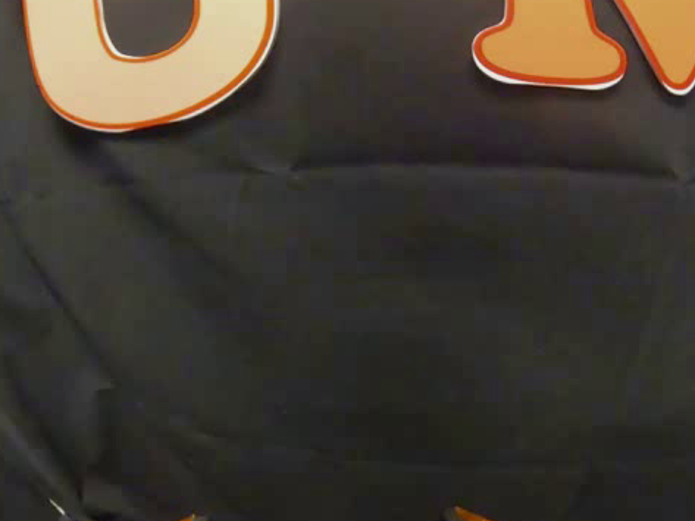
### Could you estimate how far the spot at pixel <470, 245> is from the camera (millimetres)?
Around 391 mm.

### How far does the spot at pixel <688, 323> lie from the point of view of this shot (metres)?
I'd estimate 0.373 m.

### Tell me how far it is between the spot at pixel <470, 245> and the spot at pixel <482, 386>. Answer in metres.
0.170 m

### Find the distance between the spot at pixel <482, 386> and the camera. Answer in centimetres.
Approximately 44.6 cm.

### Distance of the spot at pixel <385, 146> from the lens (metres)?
0.367 m.

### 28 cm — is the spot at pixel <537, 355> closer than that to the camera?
No

